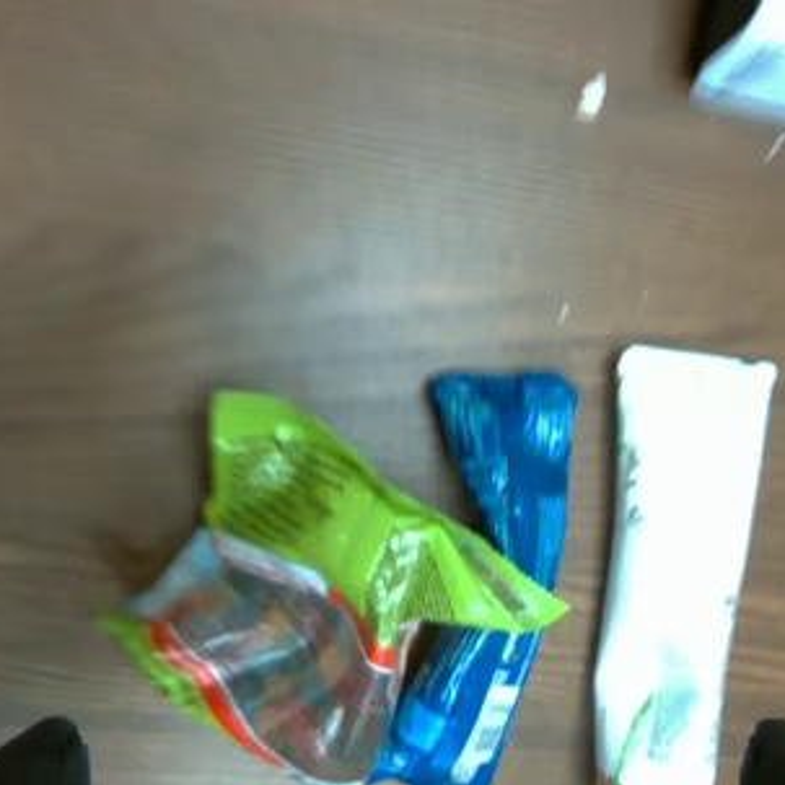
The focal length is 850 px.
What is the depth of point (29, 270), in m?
0.32
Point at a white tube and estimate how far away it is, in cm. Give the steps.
Location: (695, 397)
Edges: (608, 593), (733, 612)
Size in the image = √((733 − 608)² + (612 − 593)²) = 126 px
Real size ≈ 5.4 cm
Depth = focal length × real size ÷ size in the image = 850 × 5.4 ÷ 126 = 36.4 cm
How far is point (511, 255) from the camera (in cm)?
35.5
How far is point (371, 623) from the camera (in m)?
0.30
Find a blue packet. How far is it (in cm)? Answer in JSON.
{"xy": [506, 413], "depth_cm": 34.0}
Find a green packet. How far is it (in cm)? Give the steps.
Location: (304, 501)
Edges: (210, 435), (493, 628)
Size in the image = √((493 − 210)² + (628 − 435)²) = 343 px
Real size ≈ 12.3 cm
Depth = focal length × real size ÷ size in the image = 850 × 12.3 ÷ 343 = 30.5 cm
